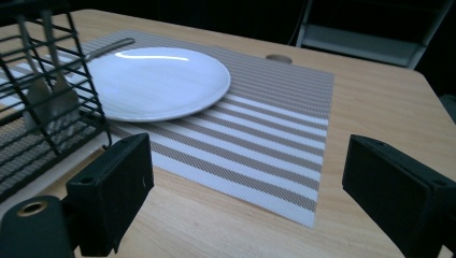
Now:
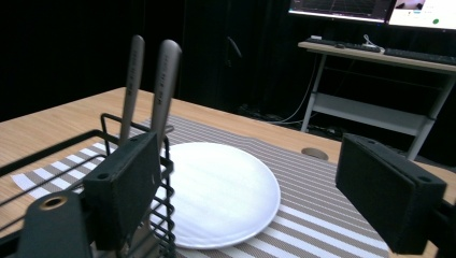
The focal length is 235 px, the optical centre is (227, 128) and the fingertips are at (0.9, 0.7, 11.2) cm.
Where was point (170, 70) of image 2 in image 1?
out of view
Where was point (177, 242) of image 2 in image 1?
[108, 115]
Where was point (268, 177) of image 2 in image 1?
[219, 72]
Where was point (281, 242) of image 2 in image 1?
[220, 119]
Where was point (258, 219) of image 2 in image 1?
[197, 102]
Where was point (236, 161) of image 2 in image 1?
[190, 62]
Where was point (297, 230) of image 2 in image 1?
[240, 112]
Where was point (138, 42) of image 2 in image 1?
out of view
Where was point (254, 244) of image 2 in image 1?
[192, 121]
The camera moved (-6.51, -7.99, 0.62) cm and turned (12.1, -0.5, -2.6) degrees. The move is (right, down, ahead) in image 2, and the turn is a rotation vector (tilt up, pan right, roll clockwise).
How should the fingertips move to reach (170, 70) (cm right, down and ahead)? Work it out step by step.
Match in image 1: out of view, so can't triangulate
Estimated depth ≈ 14.0 cm
Right of the camera = (x - centre x) × depth / focal length = (170 - 227) × 14.0 / 235 = -3.4 cm
Down from the camera = (y - centre y) × depth / focal length = (70 - 128) × 14.0 / 235 = -3.5 cm
From the fingertips = (right, down, depth) - fingertips = (-3.4, -3.5, 14.0) - (0.9, 0.7, 11.2) = (-4.3, -4.2, 2.8) cm
Between the fingers? no
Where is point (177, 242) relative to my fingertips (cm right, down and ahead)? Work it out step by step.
Match in image 1: (108, 115)
Lens distortion: small
With the camera's turn undone = (108, 115) rotated by (-12.1, 0.5, 2.6) degrees = (109, 159)
Disparity in y = 159 - 242 = -83 px
Pixels from centre = 159 - 128 = 31 px
Depth = (focal length × move down - pixels from centre × move ahead) / disparity = (235 × (-7.99) - 31 × 0.62) / (-83) = (-1877.65 - 19.22) / (-83) = -1896.87 / (-83) = 22.9 cm
Right of the camera = (x - centre x) × depth / focal length = (177 - 227) × 22.9 / 235 = -4.9 cm
Down from the camera = (y - centre y) × depth / focal length = (242 - 128) × 22.9 / 235 = 11.1 cm
From the fingertips = (right, down, depth) - fingertips = (-4.9, 11.1, 22.9) - (0.9, 0.7, 11.2) = (-5.8, 10.4, 11.7) cm
Between the fingers? no
